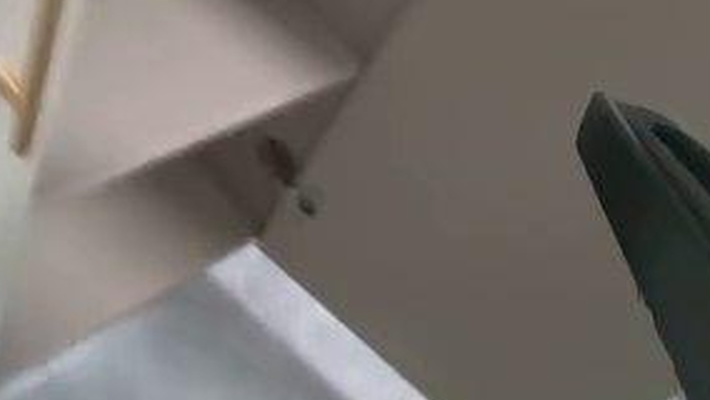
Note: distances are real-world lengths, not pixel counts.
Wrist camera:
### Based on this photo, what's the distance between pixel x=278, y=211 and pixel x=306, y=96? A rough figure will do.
26 cm

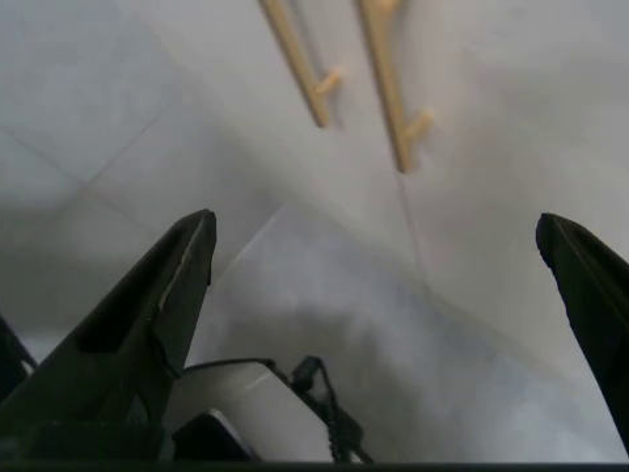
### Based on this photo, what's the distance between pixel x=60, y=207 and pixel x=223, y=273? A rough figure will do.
38 cm

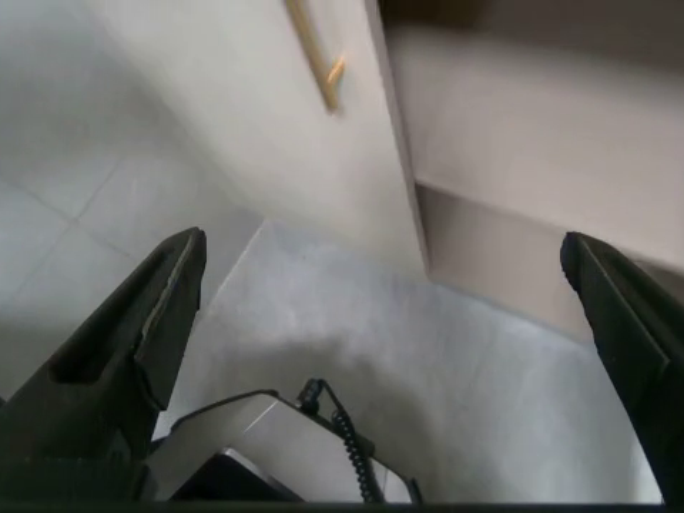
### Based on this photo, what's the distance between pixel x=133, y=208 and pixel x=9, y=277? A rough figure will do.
20 cm

